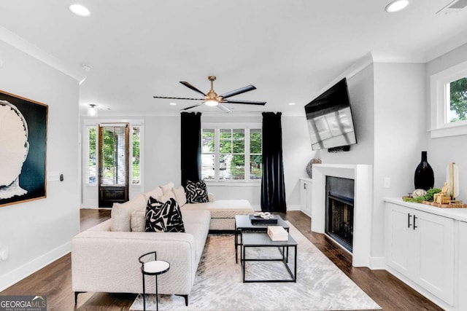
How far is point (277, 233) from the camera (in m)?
2.799
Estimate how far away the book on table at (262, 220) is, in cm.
339.8
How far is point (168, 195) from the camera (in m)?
4.188
